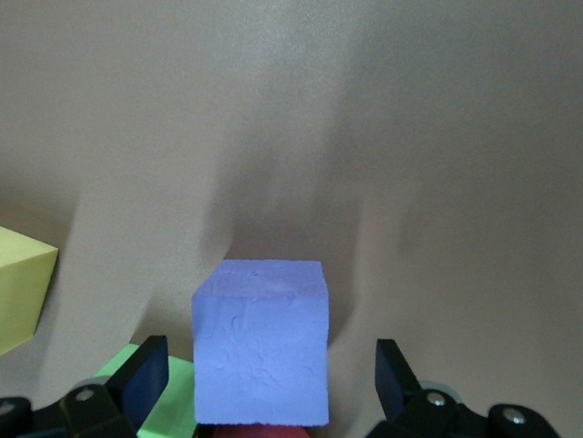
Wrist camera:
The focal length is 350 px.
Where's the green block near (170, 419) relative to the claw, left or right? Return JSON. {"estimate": "left"}
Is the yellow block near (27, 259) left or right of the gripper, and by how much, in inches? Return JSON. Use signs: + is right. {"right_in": -5.1}
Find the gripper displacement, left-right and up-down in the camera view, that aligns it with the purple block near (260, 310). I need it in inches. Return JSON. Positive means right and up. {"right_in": -0.2, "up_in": 1.1}
